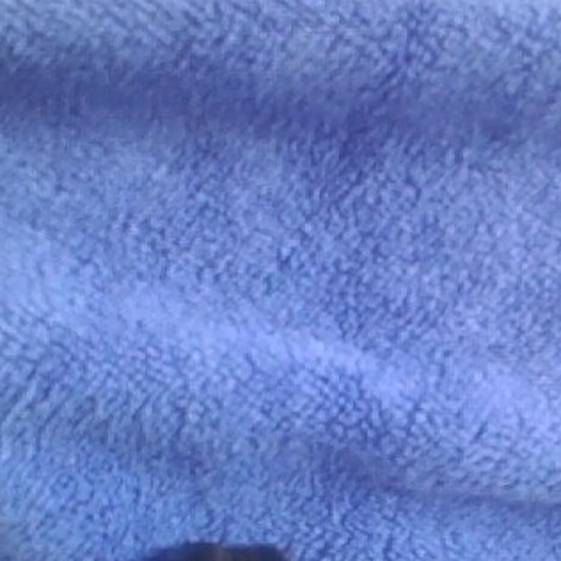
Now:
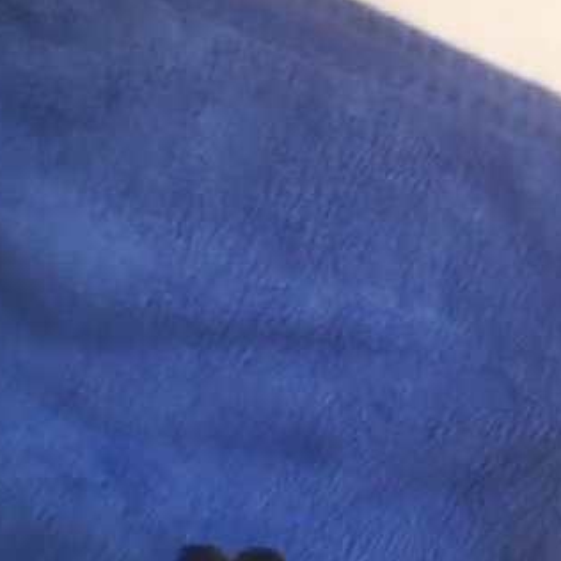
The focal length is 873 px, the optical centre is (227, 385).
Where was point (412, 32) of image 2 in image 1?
out of view
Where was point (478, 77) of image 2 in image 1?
out of view
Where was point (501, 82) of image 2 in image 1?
out of view
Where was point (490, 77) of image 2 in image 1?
out of view
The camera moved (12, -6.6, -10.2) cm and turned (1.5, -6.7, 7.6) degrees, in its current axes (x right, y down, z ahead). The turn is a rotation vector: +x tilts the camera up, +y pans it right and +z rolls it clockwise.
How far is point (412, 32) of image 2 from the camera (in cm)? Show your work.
Same point in image 1: out of view, so can't triangulate
Estimated depth ~ 19.2 cm
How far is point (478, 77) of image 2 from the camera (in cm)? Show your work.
Same point in image 1: out of view, so can't triangulate
Estimated depth ~ 19.0 cm
